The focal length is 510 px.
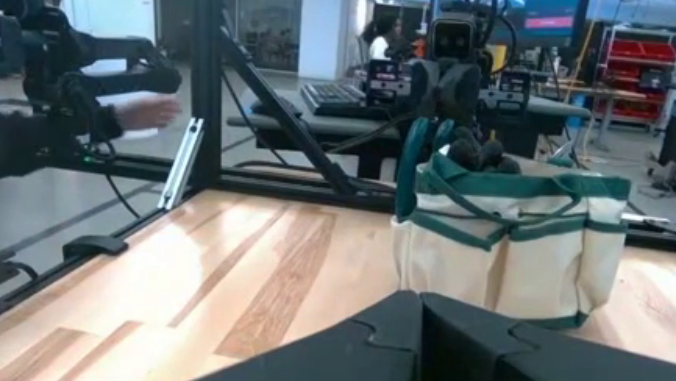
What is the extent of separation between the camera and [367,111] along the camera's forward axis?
1155 mm

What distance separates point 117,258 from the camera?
54.2cm

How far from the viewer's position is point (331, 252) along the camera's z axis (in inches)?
23.59

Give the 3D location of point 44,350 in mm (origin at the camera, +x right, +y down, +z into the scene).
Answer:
(-219, 120, 382)

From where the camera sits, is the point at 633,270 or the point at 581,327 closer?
the point at 581,327

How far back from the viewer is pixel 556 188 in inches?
16.95

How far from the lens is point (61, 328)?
0.413 metres

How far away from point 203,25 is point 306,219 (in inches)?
12.06

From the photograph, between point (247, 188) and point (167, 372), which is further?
point (247, 188)

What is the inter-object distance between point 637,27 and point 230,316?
5.545 metres

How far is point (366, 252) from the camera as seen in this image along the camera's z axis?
23.90 inches

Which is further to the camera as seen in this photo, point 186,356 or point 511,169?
point 511,169

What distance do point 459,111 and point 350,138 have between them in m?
0.520

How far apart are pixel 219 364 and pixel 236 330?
1.87 inches

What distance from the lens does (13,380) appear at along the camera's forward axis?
35.0cm

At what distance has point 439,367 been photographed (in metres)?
0.078

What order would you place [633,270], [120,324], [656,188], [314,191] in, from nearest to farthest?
[120,324] < [633,270] < [314,191] < [656,188]

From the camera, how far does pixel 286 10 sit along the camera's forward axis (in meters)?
5.022

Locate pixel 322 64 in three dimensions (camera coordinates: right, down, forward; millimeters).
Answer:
(-144, -1226, 5103)

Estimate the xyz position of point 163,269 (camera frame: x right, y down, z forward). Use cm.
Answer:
(-17.8, 8.1, 52.6)

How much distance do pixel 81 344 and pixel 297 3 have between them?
498.8cm

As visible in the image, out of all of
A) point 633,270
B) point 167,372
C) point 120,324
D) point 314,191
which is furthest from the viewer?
point 314,191

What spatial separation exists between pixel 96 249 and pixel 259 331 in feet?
0.767
